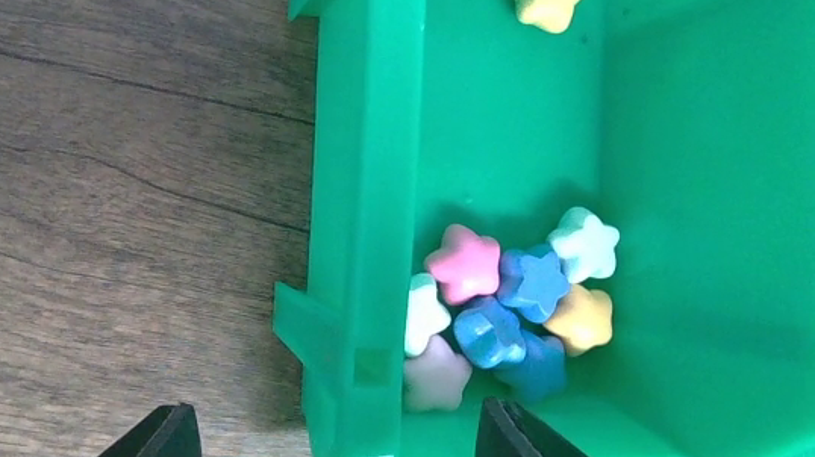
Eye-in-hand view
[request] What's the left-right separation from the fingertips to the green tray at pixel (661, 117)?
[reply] Right by 3.8 inches.
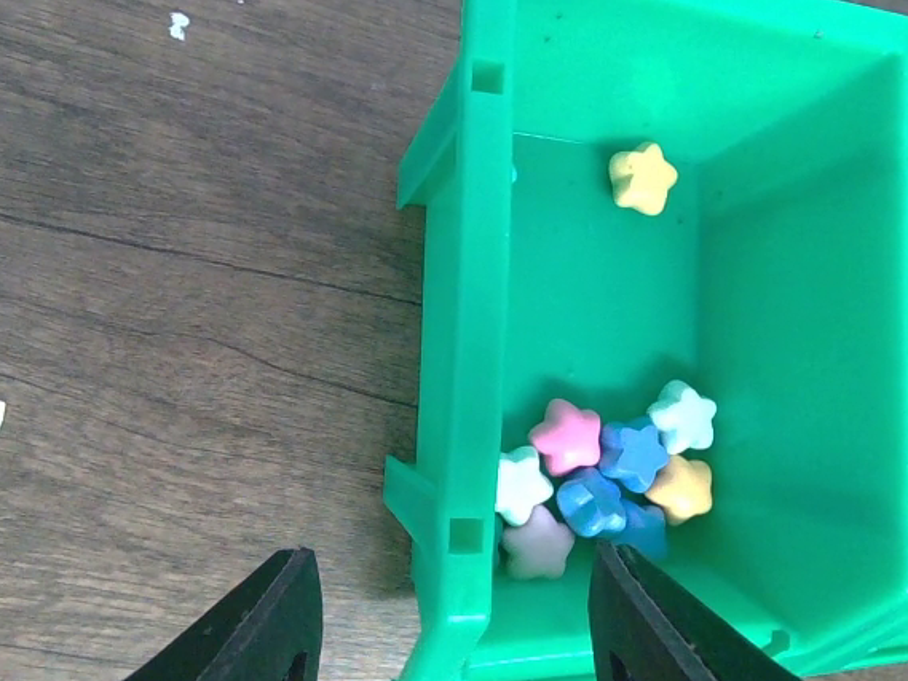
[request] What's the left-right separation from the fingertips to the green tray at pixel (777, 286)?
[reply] Right by 3.8 inches.
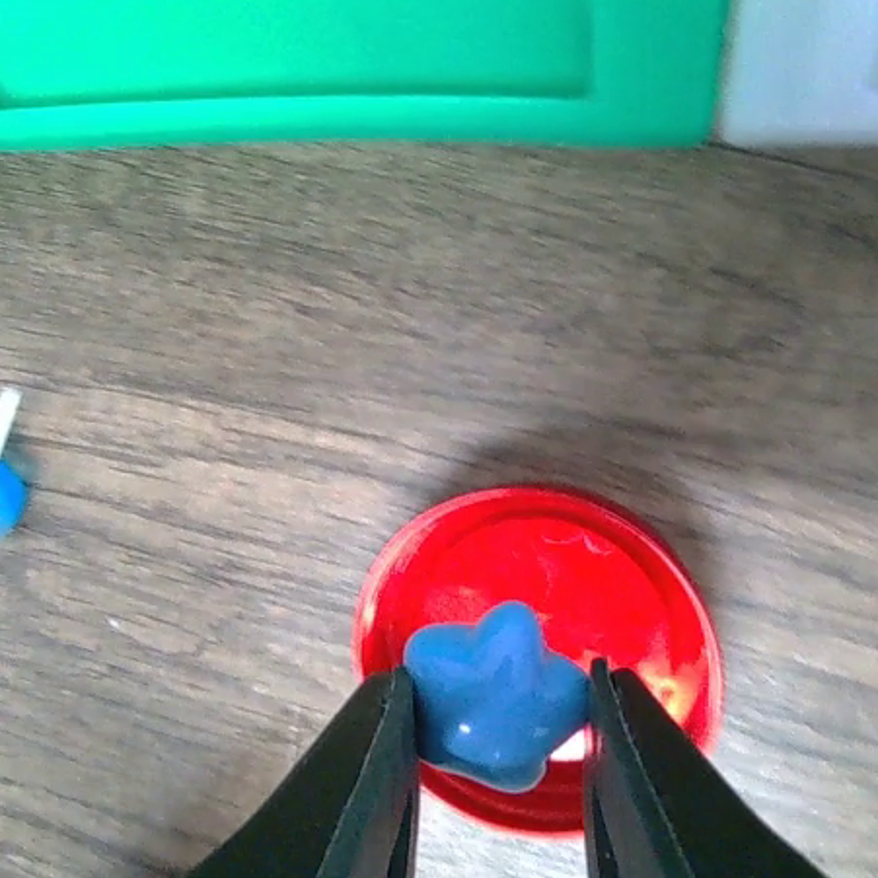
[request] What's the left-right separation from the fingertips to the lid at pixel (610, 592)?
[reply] Right by 0.8 inches.
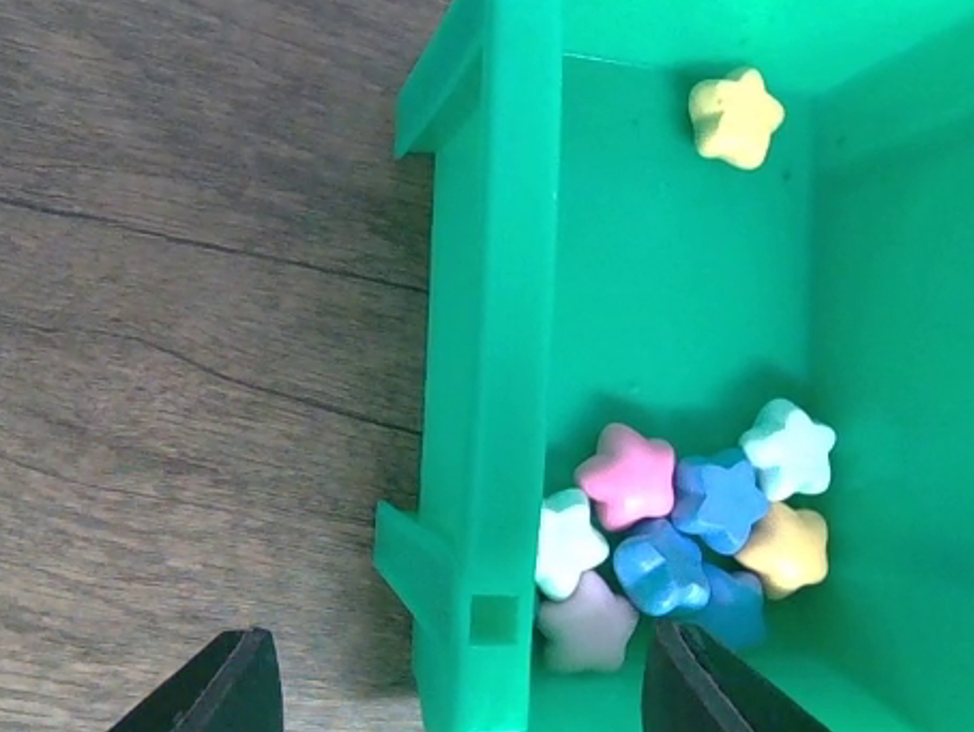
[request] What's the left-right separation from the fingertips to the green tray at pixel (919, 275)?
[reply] Right by 3.9 inches.
